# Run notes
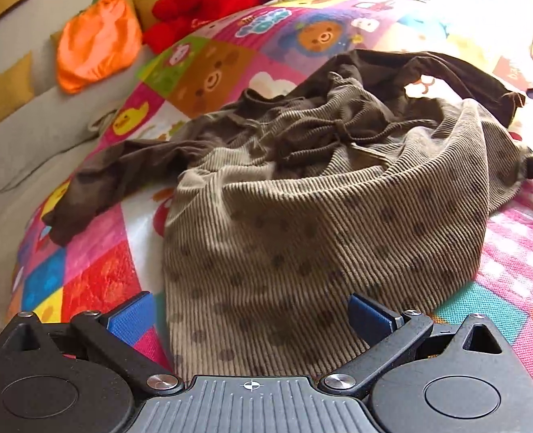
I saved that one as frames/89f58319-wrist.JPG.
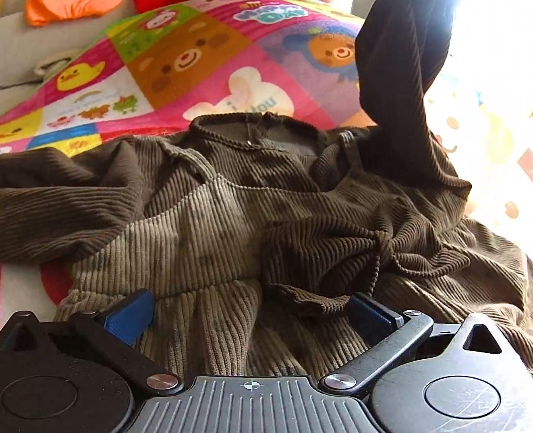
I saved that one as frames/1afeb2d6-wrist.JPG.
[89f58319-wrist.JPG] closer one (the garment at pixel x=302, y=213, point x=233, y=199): The garment at pixel x=302, y=213
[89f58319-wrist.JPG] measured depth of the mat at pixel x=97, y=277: 25.4 cm
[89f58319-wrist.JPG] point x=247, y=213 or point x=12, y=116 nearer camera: Point x=247, y=213
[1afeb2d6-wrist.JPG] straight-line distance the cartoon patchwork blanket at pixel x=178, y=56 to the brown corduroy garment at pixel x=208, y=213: 39.4 cm
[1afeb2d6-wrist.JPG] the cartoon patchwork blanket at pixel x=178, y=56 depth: 45.0 cm
